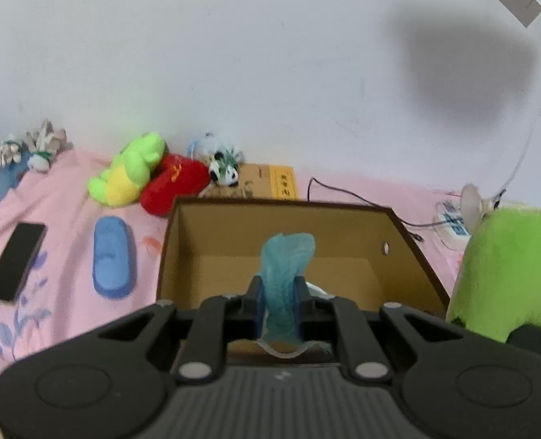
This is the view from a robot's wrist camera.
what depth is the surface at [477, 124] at 624 millimeters.
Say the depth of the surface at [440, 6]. 442 millimeters.
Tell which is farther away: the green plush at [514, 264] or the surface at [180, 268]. The surface at [180, 268].
